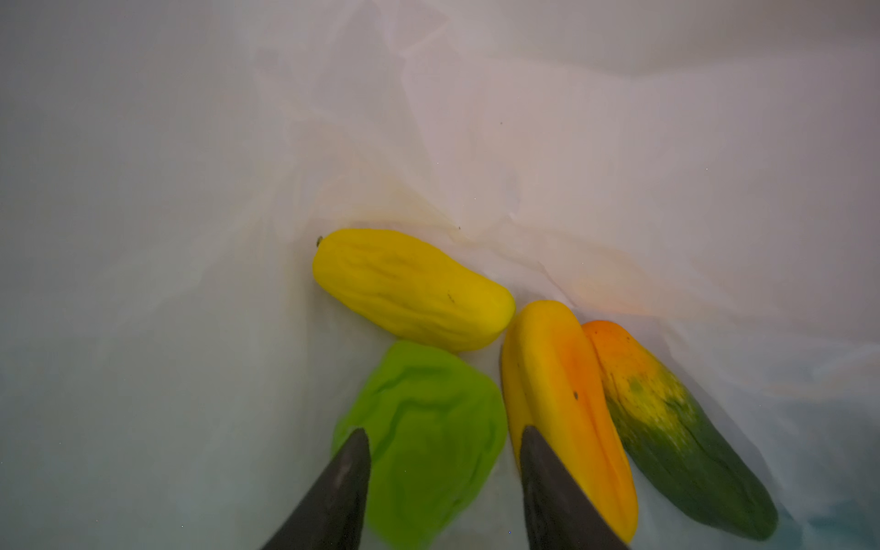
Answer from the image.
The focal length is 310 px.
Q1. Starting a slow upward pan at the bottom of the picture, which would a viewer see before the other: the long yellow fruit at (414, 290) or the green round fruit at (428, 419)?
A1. the green round fruit

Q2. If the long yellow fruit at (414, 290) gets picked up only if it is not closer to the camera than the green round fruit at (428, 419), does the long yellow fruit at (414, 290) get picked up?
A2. yes

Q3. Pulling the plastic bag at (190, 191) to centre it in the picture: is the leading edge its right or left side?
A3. right

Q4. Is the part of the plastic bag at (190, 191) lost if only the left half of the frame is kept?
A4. no

